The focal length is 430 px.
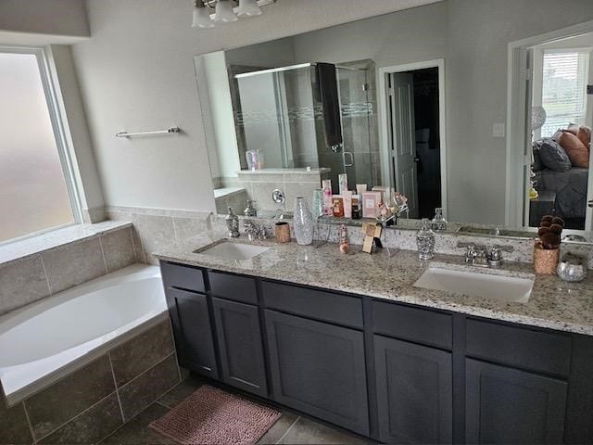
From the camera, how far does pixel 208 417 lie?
236cm

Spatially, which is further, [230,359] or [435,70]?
[230,359]

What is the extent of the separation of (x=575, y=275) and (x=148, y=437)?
2.17 meters

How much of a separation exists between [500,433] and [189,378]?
6.05ft

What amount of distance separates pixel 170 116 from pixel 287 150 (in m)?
0.94

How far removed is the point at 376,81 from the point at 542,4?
0.74m

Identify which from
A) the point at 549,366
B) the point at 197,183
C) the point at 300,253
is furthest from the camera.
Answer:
the point at 197,183

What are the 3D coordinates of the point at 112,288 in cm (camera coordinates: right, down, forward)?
(-135, 49, 316)

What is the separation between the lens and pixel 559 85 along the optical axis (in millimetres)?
1787

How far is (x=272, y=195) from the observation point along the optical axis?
2719mm

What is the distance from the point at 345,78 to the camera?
2.23 m

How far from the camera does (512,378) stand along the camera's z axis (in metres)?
1.52

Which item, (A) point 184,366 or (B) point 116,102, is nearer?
(A) point 184,366

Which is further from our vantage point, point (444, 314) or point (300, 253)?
point (300, 253)

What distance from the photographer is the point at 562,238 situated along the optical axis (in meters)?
1.85

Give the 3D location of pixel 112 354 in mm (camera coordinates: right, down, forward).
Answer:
(-989, 710, 2314)

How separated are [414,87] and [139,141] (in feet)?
6.81

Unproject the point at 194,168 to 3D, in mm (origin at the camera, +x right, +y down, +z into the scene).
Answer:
(-702, -372, 2953)

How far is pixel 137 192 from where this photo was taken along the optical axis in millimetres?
3373

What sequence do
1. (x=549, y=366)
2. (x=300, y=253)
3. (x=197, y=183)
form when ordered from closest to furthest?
(x=549, y=366) < (x=300, y=253) < (x=197, y=183)

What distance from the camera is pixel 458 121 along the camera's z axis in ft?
6.53

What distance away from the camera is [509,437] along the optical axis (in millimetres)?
1604

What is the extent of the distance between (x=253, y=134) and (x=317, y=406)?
1607 mm
